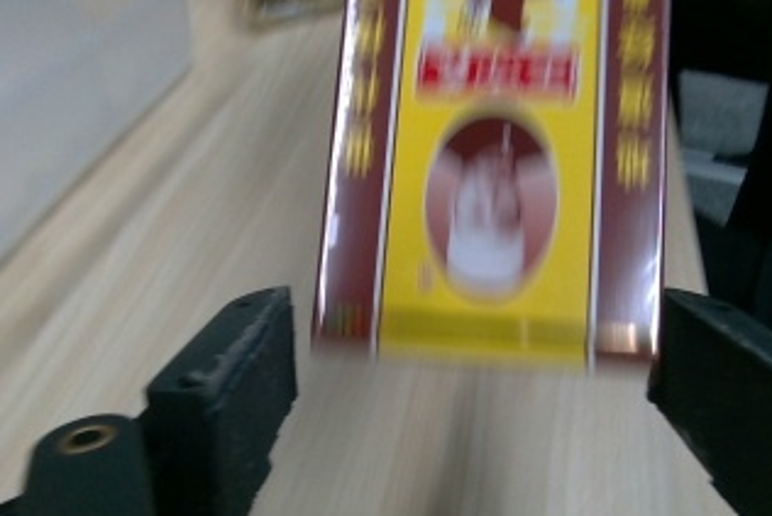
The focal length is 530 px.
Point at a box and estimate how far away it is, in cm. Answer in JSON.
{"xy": [489, 250], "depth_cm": 11.1}
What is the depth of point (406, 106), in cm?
11.5
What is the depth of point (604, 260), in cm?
10.9
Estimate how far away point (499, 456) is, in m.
0.17
